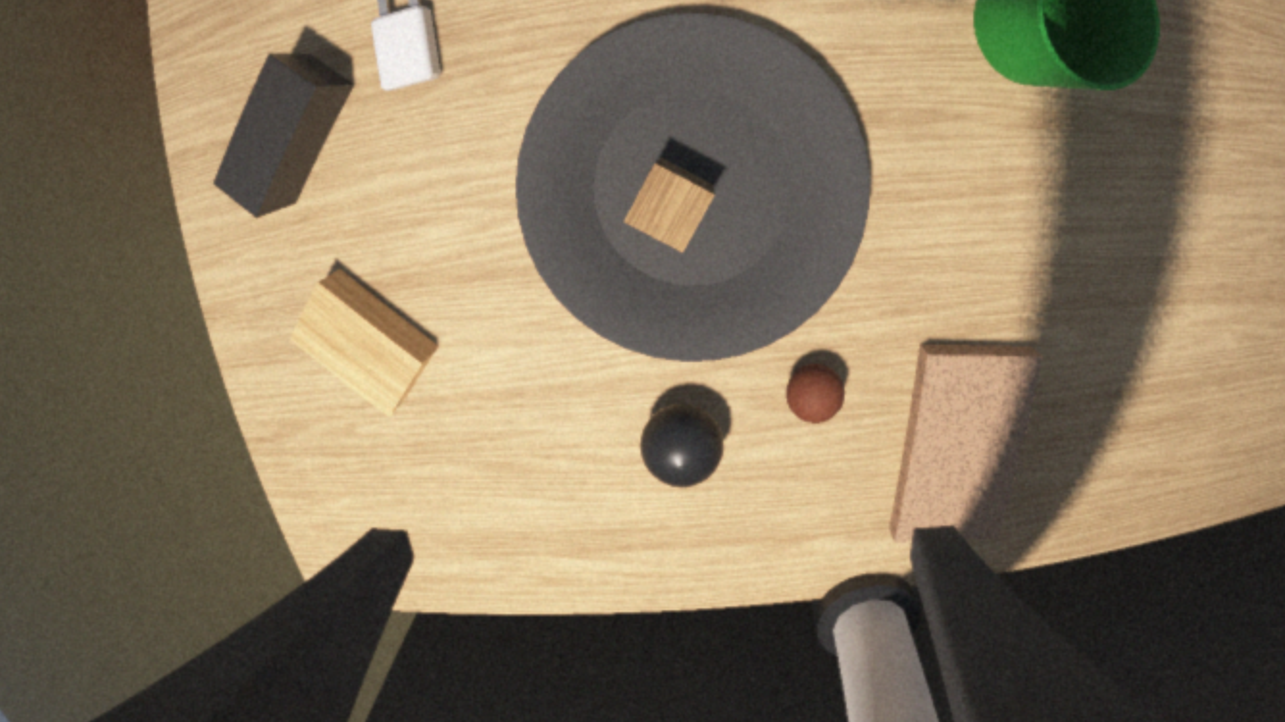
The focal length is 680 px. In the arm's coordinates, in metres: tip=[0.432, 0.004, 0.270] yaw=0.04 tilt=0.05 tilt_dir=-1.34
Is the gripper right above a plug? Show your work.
Plug: at (404, 43)
Spot straight below the gripper: (692, 220)
Error right in the picture ≈ -0.174 m
Error up in the picture ≈ 0.120 m
Picture right, in the arm's axes = (cos(yaw), sin(yaw)) = (cos(0.04), sin(0.04)) = (0.999, 0.040)
Picture up, in the arm's axes = (-sin(yaw), cos(yaw)) = (-0.040, 0.999)
Move = error right * picture right + error up * picture up = -0.174 * (0.999, 0.040) + 0.120 * (-0.040, 0.999) = (-0.179, 0.113) m
New position = tip + move = (0.432, 0.004) + (-0.179, 0.113) = (0.253, 0.117) m
Distance to move = sqrt((-0.179)^2 + 0.113^2) = 0.212 m
Lined up (within 0.02 m)? 0.212 >= 0.02, so no
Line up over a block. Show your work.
Block: at (670, 205)
Spot straight below the gripper: (692, 220)
Error right in the picture ≈ -0.012 m
Error up in the picture ≈ 0.009 m
Picture right, in the arm's axes = (cos(yaw), sin(yaw)) = (cos(0.04), sin(0.04)) = (0.999, 0.040)
Picture up, in the arm's axes = (-sin(yaw), cos(yaw)) = (-0.040, 0.999)
Move = error right * picture right + error up * picture up = -0.012 * (0.999, 0.040) + 0.009 * (-0.040, 0.999) = (-0.012, 0.009) m
New position = tip + move = (0.432, 0.004) + (-0.012, 0.009) = (0.420, 0.013) m
Distance to move = sqrt((-0.012)^2 + 0.009^2) = 0.015 m
Lined up already (within 0.02 m)? 0.015 < 0.02, so yes
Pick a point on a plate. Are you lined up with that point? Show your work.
Plate: at (718, 133)
Spot straight below the gripper: (692, 220)
Error right in the picture ≈ 0.017 m
Error up in the picture ≈ 0.046 m
Picture right, in the arm's axes = (cos(yaw), sin(yaw)) = (cos(0.04), sin(0.04)) = (0.999, 0.040)
Picture up, in the arm's axes = (-sin(yaw), cos(yaw)) = (-0.040, 0.999)
Move = error right * picture right + error up * picture up = 0.017 * (0.999, 0.040) + 0.046 * (-0.040, 0.999) = (0.015, 0.047) m
New position = tip + move = (0.432, 0.004) + (0.015, 0.047) = (0.447, 0.051) m
Distance to move = sqrt(0.015^2 + 0.047^2) = 0.049 m
Lined up (within 0.02 m)? 0.049 >= 0.02, so no
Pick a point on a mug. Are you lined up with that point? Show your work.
Mug: at (1078, 16)
Spot straight below the gripper: (692, 220)
Error right in the picture ≈ 0.259 m
Error up in the picture ≈ 0.134 m
Picture right, in the arm's axes = (cos(yaw), sin(yaw)) = (cos(0.04), sin(0.04)) = (0.999, 0.040)
Picture up, in the arm's axes = (-sin(yaw), cos(yaw)) = (-0.040, 0.999)
Move = error right * picture right + error up * picture up = 0.259 * (0.999, 0.040) + 0.134 * (-0.040, 0.999) = (0.253, 0.144) m
New position = tip + move = (0.432, 0.004) + (0.253, 0.144) = (0.685, 0.148) m
Distance to move = sqrt(0.253^2 + 0.144^2) = 0.291 m
Lined up (within 0.02 m)? 0.291 >= 0.02, so no
